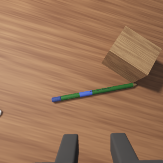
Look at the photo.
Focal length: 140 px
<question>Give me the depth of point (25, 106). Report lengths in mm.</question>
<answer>I'd say 204 millimeters.</answer>
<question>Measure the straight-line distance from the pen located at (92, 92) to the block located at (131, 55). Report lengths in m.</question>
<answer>Around 0.076 meters, point to point.</answer>
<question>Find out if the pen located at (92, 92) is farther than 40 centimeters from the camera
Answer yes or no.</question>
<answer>no</answer>
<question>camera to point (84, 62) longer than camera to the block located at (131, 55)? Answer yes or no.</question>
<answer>yes</answer>
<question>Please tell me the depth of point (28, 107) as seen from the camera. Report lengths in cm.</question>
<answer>Roughly 20.4 centimeters.</answer>
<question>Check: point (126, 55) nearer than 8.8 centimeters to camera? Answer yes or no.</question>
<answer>no</answer>
